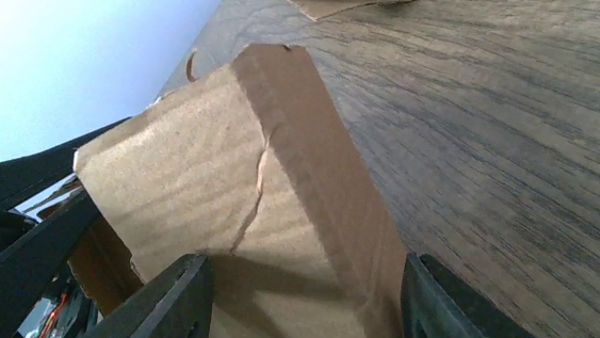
1. Given the wrist camera frame, should the end effector be moved up or down to point directly at the paper box at 241,171?
up
2. My fingers vs the paper box at 241,171: how far apart, left to right, in millimetres?
13 mm to the left
3. depth of the paper box at 241,171
[millimetres]
82 mm
